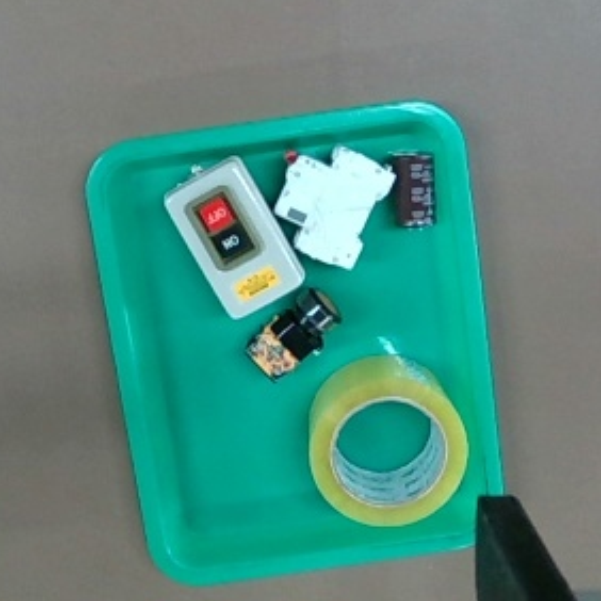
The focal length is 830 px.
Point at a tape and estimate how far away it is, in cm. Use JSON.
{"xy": [393, 497], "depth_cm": 58.9}
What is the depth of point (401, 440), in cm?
62.5
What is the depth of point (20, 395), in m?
0.61
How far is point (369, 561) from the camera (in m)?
0.64
